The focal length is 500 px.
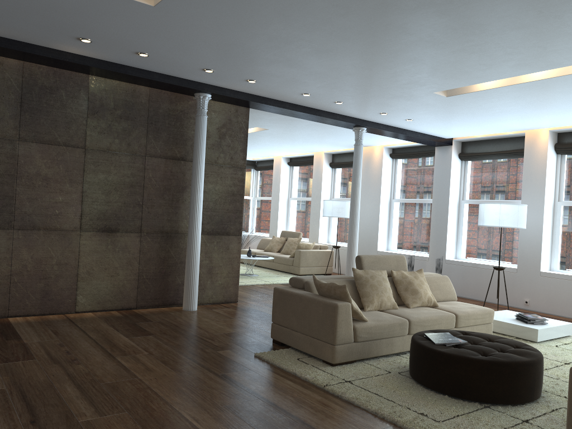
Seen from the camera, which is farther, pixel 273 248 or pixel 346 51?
pixel 273 248

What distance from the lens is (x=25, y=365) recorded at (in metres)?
4.03

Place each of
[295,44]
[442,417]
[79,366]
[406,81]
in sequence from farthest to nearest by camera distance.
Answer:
[406,81]
[295,44]
[79,366]
[442,417]

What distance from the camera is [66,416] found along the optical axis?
3.12 m

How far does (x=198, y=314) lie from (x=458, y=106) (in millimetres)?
4534

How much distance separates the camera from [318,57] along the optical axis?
5.12m

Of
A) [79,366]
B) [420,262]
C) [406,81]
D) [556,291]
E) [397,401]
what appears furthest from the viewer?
[420,262]

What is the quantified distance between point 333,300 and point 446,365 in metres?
1.14

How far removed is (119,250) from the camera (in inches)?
248

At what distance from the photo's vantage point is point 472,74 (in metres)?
5.39

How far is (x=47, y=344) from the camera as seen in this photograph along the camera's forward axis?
15.2 feet

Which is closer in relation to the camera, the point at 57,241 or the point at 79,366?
the point at 79,366

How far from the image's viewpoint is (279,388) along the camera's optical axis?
3.85 meters

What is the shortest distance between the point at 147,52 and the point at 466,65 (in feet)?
11.0

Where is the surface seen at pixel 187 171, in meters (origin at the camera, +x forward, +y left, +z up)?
(6.82, 1.35, 0.60)

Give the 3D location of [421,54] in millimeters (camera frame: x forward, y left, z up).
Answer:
(4846, -1325, 1566)

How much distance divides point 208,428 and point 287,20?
3.22m

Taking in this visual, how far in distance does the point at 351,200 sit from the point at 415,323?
3.61 meters

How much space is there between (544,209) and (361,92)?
3991 millimetres

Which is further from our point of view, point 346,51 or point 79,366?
point 346,51

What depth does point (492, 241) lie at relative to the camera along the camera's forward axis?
922 centimetres

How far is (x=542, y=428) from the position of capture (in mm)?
3336

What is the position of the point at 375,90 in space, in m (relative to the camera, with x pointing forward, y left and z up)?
(6.31, -1.13, 1.58)
